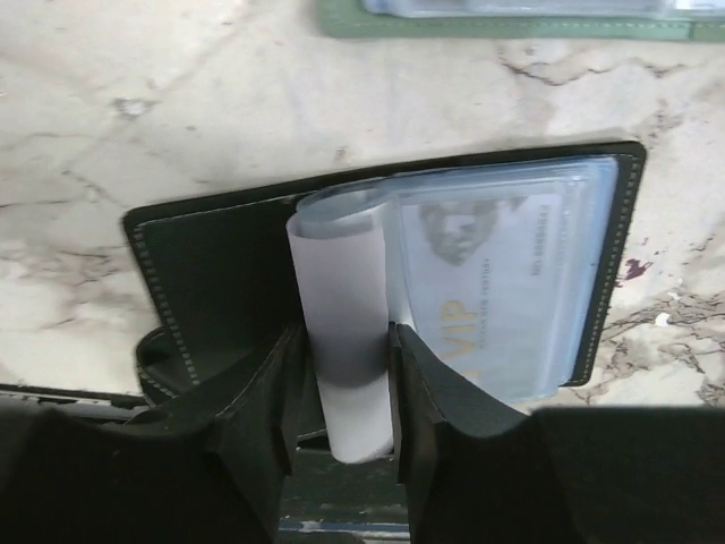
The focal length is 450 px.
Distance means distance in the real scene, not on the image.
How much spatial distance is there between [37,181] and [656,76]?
0.185 metres

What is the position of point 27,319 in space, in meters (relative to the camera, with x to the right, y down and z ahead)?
(-0.118, 0.015, 0.153)

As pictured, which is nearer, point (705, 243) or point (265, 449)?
point (265, 449)

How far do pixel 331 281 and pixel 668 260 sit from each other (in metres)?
0.131

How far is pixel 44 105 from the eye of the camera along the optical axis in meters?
0.118

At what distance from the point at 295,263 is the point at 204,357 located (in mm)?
51

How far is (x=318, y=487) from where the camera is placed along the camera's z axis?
225 mm

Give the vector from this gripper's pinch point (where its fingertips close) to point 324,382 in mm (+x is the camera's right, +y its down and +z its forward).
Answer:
(-8, 17, 2)

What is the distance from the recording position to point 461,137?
134 millimetres

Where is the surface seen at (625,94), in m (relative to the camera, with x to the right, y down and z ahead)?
(0.078, -0.055, 0.132)

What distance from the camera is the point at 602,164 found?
0.431 feet

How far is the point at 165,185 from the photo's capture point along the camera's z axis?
133 mm

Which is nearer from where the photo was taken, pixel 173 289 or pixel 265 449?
pixel 265 449

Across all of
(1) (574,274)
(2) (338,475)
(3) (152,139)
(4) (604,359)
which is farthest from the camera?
(2) (338,475)

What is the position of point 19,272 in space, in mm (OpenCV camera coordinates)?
(-114, -2, 144)

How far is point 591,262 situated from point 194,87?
0.444 feet

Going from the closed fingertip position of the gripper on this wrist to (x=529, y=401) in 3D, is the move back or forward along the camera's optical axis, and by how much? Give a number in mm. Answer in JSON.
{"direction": "forward", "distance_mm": 52}

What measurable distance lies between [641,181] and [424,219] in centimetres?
7.9

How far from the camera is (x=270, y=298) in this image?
0.472 ft

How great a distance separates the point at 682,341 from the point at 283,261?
0.176 meters

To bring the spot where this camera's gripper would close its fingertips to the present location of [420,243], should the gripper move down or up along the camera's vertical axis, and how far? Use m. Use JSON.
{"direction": "up", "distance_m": 0.029}

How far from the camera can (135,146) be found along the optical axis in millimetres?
126

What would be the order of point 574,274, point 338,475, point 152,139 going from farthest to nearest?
point 338,475, point 574,274, point 152,139

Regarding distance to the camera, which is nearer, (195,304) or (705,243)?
(195,304)

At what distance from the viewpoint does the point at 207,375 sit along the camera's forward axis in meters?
0.156

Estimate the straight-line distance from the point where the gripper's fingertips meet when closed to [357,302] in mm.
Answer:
21

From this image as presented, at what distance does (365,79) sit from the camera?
0.123m
